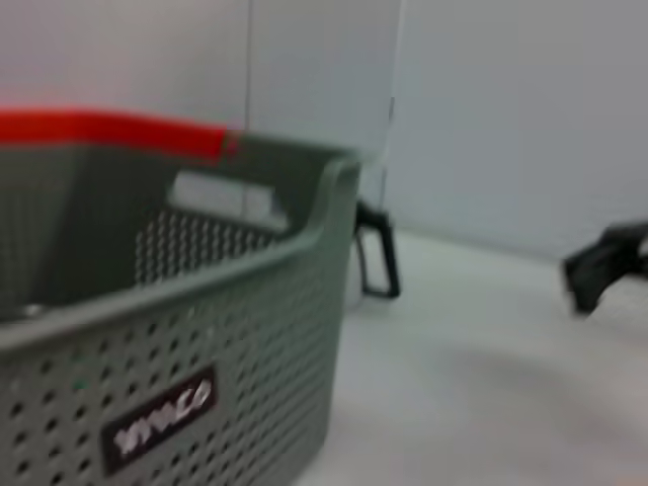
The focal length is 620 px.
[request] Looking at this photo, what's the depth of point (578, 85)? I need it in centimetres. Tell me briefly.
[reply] Judging by eye, point (578, 85) is 82.3 cm from the camera.
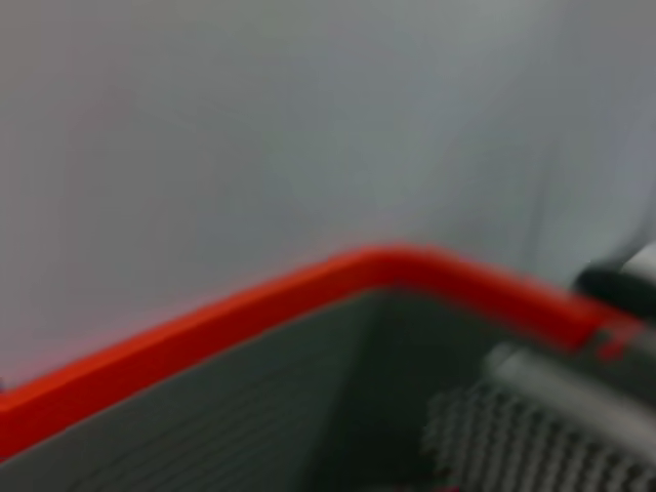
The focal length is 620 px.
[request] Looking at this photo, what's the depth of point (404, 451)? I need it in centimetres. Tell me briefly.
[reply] Judging by eye, point (404, 451) is 39.1 cm from the camera.
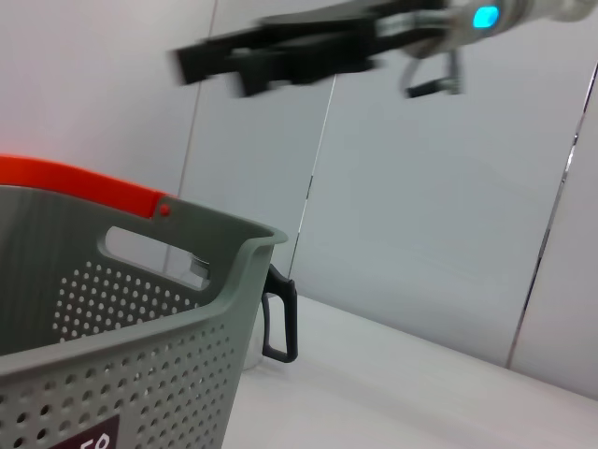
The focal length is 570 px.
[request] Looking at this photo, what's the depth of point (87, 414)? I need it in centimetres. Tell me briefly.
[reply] Judging by eye, point (87, 414) is 24.5 cm from the camera.
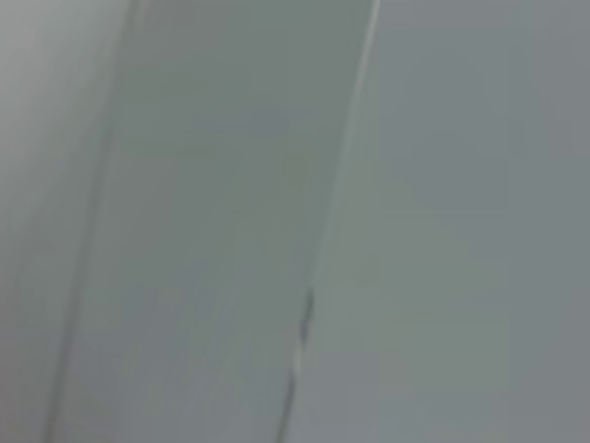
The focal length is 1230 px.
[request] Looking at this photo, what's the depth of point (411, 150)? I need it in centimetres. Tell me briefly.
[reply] Judging by eye, point (411, 150) is 96.2 cm from the camera.
